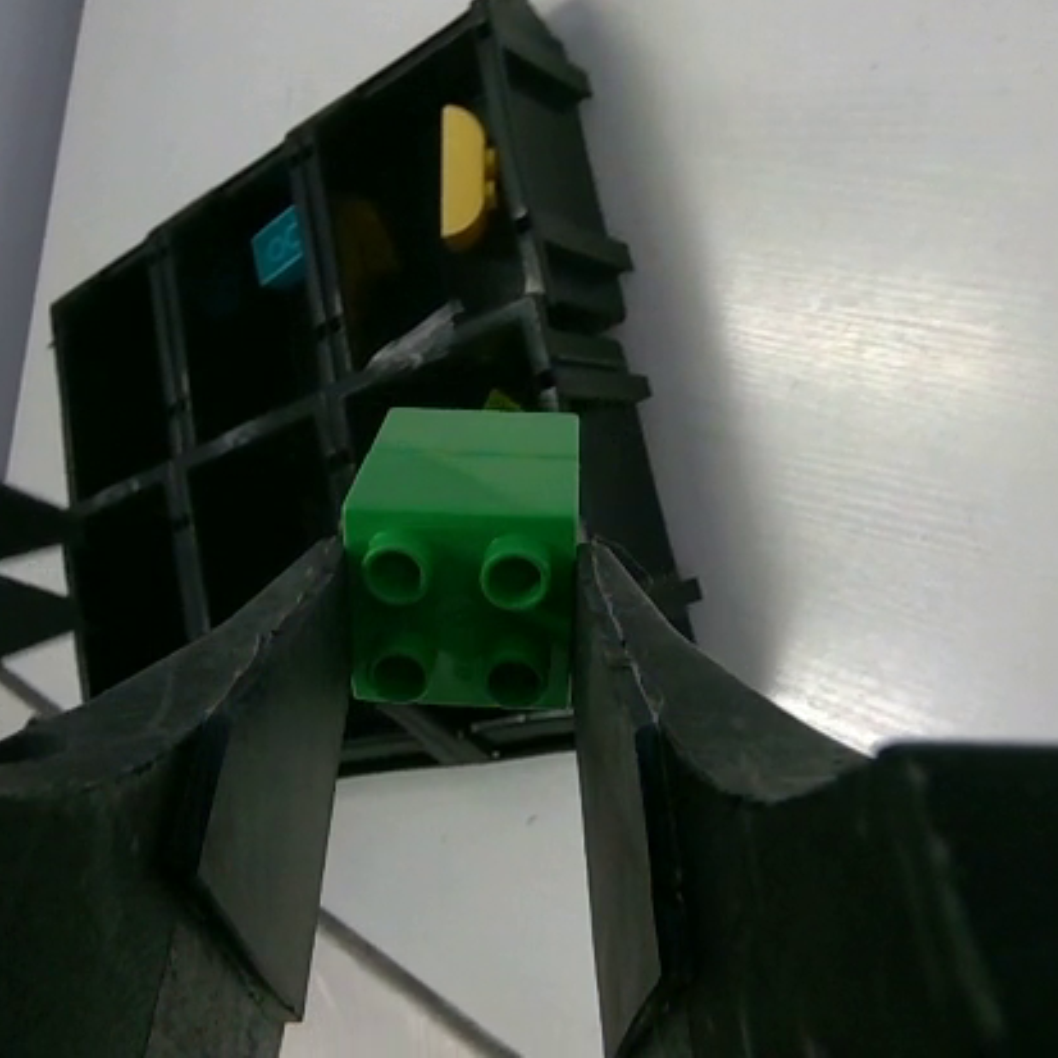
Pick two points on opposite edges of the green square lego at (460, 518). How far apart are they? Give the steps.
Physical span ≈ 5.1 cm
Opposite edges: (455, 703), (464, 411)
Span in pixels = √((464 - 455)² + (703 - 411)²) = 292 px
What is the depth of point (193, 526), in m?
0.513
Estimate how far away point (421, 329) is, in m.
0.418
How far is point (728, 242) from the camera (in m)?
0.429
